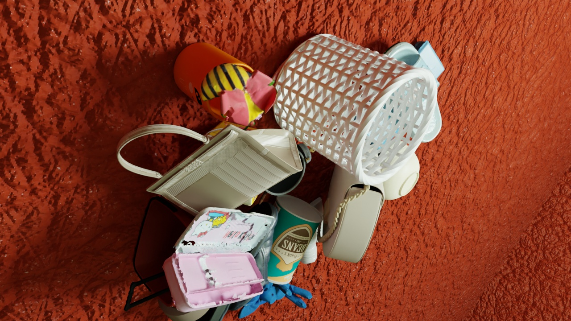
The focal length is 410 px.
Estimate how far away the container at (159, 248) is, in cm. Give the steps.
Edge pixels: (157, 196), (128, 310)
True span across the view ≈ 17.7 cm
Apparent span = sqrt((157 - 128)^2 + (310 - 196)^2) = 118 px
Depth = focal length * true span / apparent span = 410 * 17.7 / 118 = 61.5 cm
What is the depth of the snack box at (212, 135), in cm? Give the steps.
Edge pixels: (216, 125), (256, 197)
True span across the view ≈ 12.8 cm
Apparent span = sqrt((256 - 216)^2 + (197 - 125)^2) = 82 px
Depth = focal length * true span / apparent span = 410 * 12.8 / 82 = 64.0 cm
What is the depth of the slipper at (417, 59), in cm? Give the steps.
Edge pixels: (398, 42), (436, 135)
True span across the view ≈ 19.8 cm
Apparent span = sqrt((436 - 398)^2 + (135 - 42)^2) = 100 px
Depth = focal length * true span / apparent span = 410 * 19.8 / 100 = 81.2 cm
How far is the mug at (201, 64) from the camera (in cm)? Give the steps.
Edge pixels: (191, 44), (223, 119)
True span across the view ≈ 11.3 cm
Apparent span = sqrt((223 - 191)^2 + (119 - 44)^2) = 82 px
Depth = focal length * true span / apparent span = 410 * 11.3 / 82 = 56.5 cm
